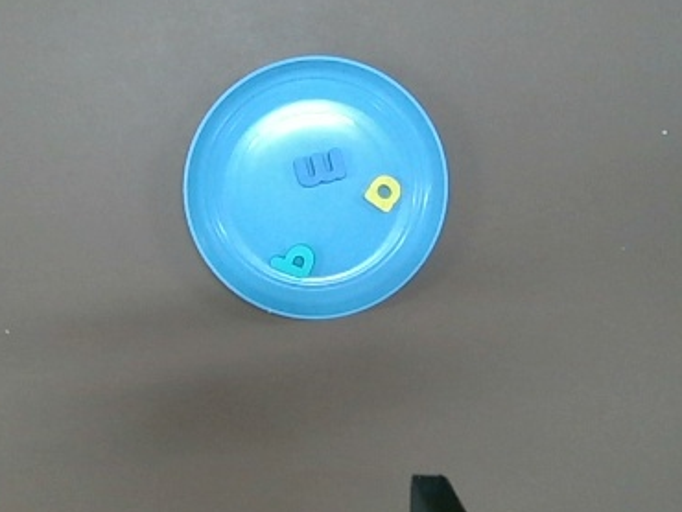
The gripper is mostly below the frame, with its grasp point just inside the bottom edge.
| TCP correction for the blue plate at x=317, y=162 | right 3 inches, then up 3 inches |
